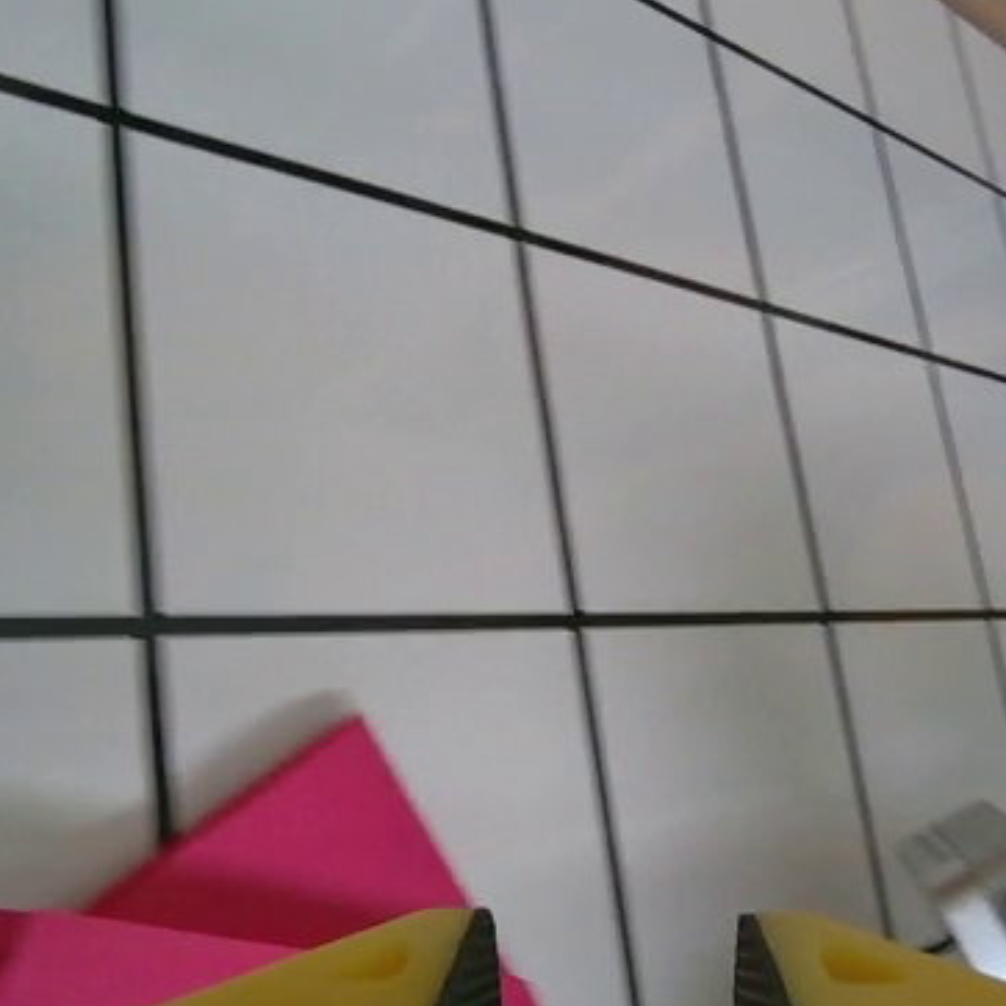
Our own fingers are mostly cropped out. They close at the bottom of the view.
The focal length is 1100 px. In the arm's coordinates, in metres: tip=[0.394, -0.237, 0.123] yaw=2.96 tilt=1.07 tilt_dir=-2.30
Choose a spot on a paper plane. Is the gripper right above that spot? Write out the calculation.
Paper plane: pixel (261, 896)
Where the gripper would land: (115, 978)
Error right in the image ≈ 0.023 m
Error up in the image ≈ 0.013 m
Image right, in the arm's axes = (cos(yaw), sin(yaw)) = (cos(2.96), sin(2.96)) = (-0.984, 0.181)
Image up, in the arm's axes = (-sin(yaw), cos(yaw)) = (-0.181, -0.984)
Move = error right * image right + error up * image up = 0.023 * (-0.984, 0.181) + 0.013 * (-0.181, -0.984) = (-0.025, -0.009) m
Goal = tip + move = (0.394, -0.237) + (-0.025, -0.009) = (0.369, -0.246) m
Length of the move = sqrt((-0.025)^2 + (-0.009)^2) = 0.027 m
Lined up (within 0.02 m)? 0.027 >= 0.02, so no
